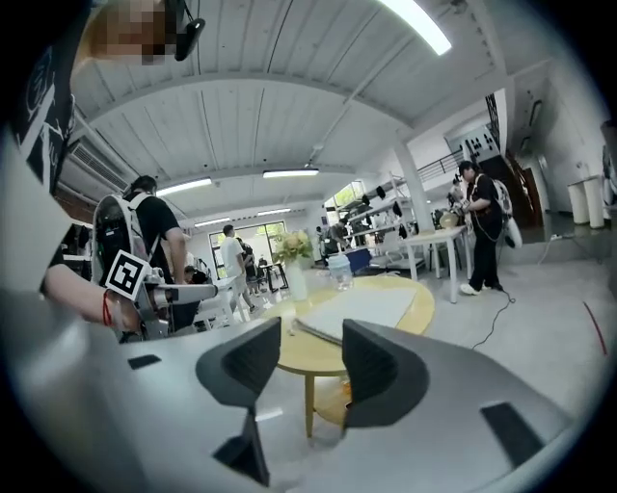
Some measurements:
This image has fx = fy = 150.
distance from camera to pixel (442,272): 2.01 m.
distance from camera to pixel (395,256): 2.36 m.
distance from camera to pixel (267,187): 3.86 m.
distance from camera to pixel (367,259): 2.96 m.
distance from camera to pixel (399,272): 2.61 m.
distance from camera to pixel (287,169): 2.71 m.
